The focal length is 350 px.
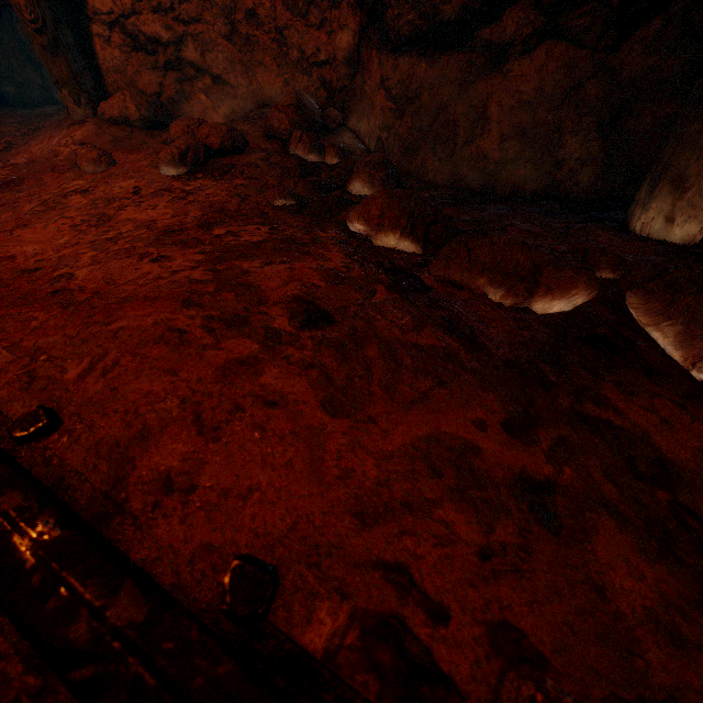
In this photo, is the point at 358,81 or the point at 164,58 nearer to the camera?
the point at 358,81

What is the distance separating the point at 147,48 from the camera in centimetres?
250

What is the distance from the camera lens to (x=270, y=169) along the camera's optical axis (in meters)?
1.95

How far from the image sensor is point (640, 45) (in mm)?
1410

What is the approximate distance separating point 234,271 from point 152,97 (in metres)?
2.63

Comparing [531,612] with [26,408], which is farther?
[26,408]

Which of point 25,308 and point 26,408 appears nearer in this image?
point 26,408

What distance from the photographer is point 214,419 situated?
1.89 ft

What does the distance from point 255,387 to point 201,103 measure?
122 inches

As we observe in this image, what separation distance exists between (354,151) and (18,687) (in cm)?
251

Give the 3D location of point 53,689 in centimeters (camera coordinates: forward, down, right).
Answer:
(35, 34, -30)

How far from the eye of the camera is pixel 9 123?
10.8 feet

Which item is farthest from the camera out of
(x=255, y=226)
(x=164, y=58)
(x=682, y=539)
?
(x=164, y=58)

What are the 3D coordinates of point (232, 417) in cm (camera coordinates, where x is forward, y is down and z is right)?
(57, 11, -19)

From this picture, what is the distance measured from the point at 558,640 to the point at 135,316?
3.13ft

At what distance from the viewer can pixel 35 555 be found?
373 mm

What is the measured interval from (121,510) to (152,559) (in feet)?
0.32

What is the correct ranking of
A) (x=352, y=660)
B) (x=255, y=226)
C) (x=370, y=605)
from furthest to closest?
(x=255, y=226), (x=370, y=605), (x=352, y=660)

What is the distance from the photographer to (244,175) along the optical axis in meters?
1.86

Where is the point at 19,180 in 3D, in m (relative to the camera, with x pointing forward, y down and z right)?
(2.05, -1.00, -1.94)

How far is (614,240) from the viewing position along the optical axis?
1.34 metres

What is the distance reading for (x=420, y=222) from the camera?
48.0 inches

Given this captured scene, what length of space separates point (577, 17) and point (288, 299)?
1.78m
